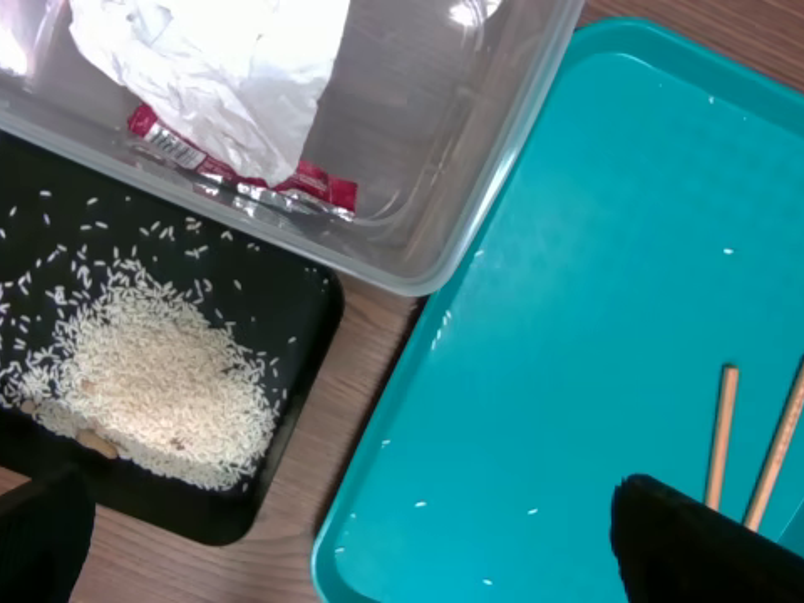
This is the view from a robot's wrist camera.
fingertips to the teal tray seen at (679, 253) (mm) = 315
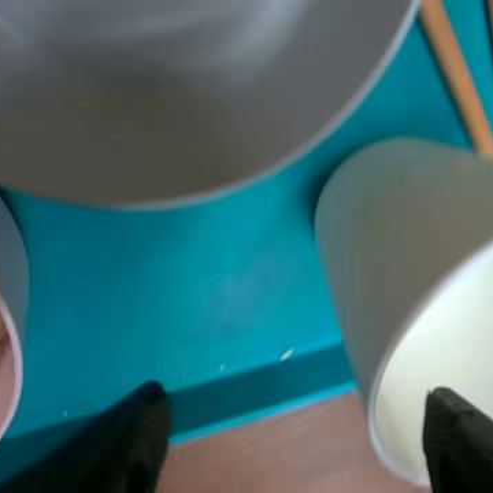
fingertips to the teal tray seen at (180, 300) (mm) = 83
